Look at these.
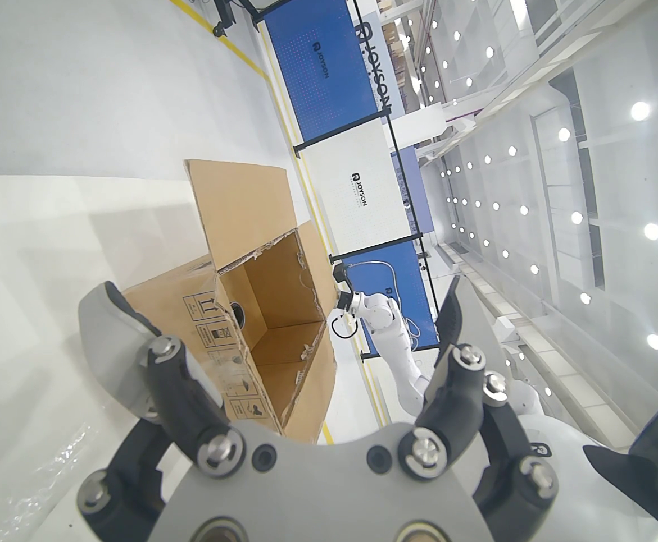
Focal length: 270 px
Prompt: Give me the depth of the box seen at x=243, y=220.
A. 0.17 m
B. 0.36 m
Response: B.

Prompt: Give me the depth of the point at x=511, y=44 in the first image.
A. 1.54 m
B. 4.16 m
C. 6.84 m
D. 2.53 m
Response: B.

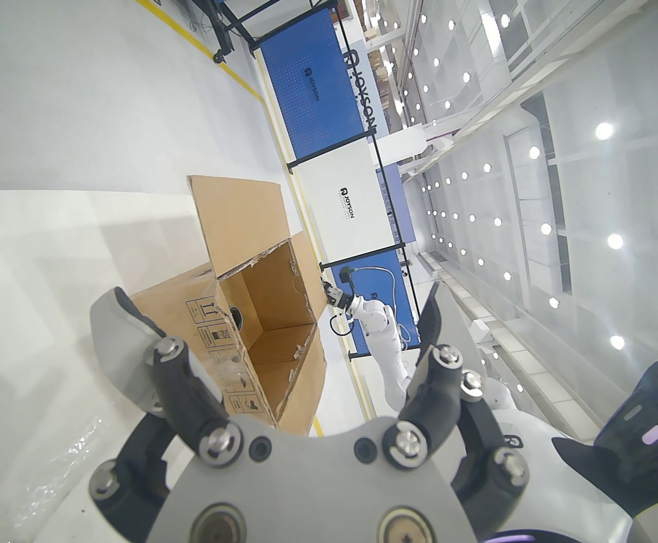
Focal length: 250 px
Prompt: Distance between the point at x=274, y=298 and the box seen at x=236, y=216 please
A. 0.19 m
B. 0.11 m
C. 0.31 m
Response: C.

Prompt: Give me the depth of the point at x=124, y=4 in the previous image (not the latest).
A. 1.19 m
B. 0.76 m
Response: A.

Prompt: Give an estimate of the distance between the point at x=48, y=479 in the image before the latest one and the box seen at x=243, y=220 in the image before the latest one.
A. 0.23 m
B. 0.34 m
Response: B.

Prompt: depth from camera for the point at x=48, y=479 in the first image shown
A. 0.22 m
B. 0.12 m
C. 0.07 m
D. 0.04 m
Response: A.

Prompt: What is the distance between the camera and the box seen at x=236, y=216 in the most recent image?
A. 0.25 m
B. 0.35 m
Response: B.

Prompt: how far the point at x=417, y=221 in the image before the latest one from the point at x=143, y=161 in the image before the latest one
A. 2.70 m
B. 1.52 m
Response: A.

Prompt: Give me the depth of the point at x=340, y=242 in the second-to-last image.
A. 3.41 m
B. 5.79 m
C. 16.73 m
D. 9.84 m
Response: A.

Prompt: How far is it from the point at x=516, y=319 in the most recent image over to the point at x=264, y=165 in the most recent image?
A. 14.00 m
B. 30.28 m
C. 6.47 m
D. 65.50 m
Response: C.

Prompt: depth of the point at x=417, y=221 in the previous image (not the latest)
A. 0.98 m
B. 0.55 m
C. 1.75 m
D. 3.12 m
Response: D.

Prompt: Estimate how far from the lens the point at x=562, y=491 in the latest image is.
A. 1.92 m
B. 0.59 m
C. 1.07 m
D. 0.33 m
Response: D.

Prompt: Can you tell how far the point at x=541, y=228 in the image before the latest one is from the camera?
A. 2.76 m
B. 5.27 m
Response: B.

